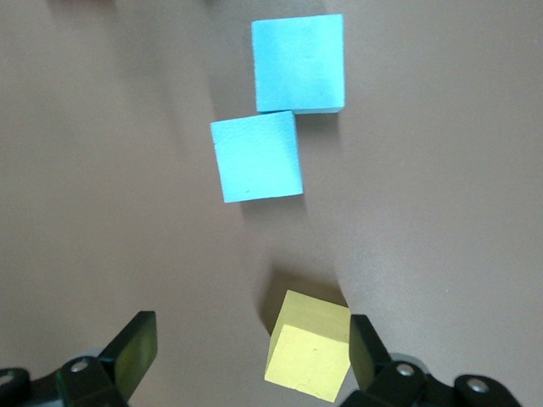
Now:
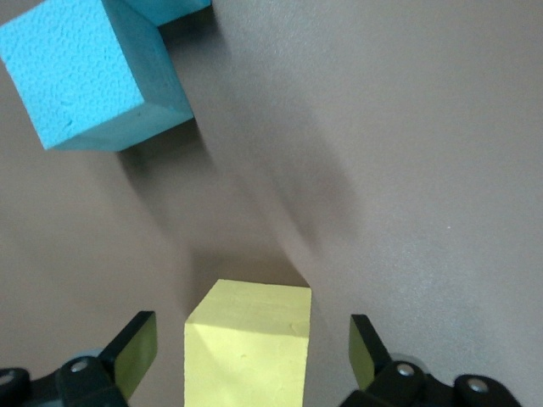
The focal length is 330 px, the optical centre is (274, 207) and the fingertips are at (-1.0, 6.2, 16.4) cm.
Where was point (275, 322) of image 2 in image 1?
[335, 332]
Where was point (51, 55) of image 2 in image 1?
[249, 148]
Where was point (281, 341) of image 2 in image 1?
[341, 346]
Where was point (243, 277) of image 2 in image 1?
[305, 292]
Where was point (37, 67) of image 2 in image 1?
[237, 153]
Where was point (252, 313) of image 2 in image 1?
[319, 322]
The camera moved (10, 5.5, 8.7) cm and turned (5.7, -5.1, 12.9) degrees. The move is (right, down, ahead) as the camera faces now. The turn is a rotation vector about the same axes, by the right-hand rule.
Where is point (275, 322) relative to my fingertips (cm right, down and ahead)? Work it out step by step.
Same point in image 1: (335, 332)
Lens distortion: small
With the camera's turn undone = (335, 332) rotated by (-5.7, 5.1, -12.9) degrees = (401, 353)
Shift in x = 401 − 275 = 126 px
Pixels from centre = 401 − 274 = 127 px
Depth = (focal length × move right − pixels from centre × move ahead) ÷ shift = (330 × 10 − 127 × 8.7) ÷ 126 = (3300 − 1104.9) ÷ 126 = 2195.1 ÷ 126 = 17.4 cm
Right of the camera = (x − centre x) × depth ÷ focal length = (275 − 274) × 17.4 ÷ 330 = 0.1 cm
Down from the camera = (y − centre y) × depth ÷ focal length = (322 − 207) × 17.4 ÷ 330 = 6.1 cm
Offset = (right, down, depth) − fingertips = (0.1, 6.1, 17.4) − (-1.0, 6.2, 16.4) = (1.1, -0.1, 1.0) cm
Would the fingertips close on that exact spot? maybe
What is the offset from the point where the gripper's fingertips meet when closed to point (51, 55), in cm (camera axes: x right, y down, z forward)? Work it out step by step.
Same point in image 1: (249, 148)
Lens distortion: small
With the camera's turn undone = (249, 148) rotated by (-5.7, 5.1, -12.9) degrees = (270, 185)
Shift in x = 270 − 51 = 219 px
Pixels from centre = 270 − 274 = -4 px
Depth = (focal length × move right − pixels from centre × move ahead) ÷ shift = (330 × 10 − (-4) × 8.7) ÷ 219 = (3300 − (-34.8)) ÷ 219 = 3334.8 ÷ 219 = 15.2 cm
Right of the camera ≈ -10.4 cm
Down from the camera ≈ -7.1 cm
Offset = (right, down, depth) − fingertips = (-10.4, -7.1, 15.2) − (-1.0, 6.2, 16.4) = (-9.4, -13.3, -1.2) cm
Would the fingertips close on that exact spot? no
